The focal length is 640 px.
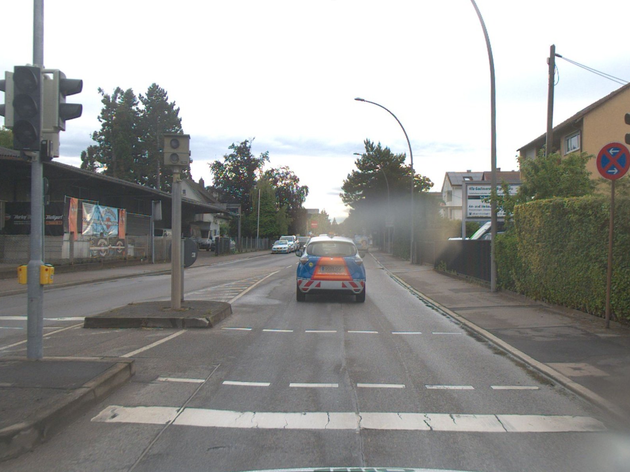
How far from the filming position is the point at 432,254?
32721 mm

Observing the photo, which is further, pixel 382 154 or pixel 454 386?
pixel 382 154

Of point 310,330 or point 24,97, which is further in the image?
point 310,330

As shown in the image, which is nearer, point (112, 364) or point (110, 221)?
point (112, 364)

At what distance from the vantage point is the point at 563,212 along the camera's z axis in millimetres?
12468

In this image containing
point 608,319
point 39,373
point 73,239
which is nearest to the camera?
point 39,373

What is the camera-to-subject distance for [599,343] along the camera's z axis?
8.94 meters

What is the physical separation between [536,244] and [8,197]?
25.2m

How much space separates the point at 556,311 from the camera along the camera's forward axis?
12.9 meters

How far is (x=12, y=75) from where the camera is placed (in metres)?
6.92

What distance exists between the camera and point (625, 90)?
42.6 metres

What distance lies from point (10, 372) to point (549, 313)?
9.90 meters

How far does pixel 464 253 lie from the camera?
23.1 m

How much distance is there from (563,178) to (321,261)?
6905mm

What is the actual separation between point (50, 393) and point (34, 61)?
351cm

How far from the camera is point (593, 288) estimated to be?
37.2ft

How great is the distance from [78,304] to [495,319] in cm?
950

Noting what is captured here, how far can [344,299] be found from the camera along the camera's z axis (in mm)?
14715

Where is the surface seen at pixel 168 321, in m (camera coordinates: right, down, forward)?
(-2.41, 1.35, 10.54)

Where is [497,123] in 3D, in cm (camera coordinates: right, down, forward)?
(508, -299, 1753)

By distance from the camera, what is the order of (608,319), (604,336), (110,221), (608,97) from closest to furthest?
1. (604,336)
2. (608,319)
3. (110,221)
4. (608,97)

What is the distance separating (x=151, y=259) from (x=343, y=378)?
3215 centimetres

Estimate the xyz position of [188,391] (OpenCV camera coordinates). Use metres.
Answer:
(-1.25, 1.47, 6.35)
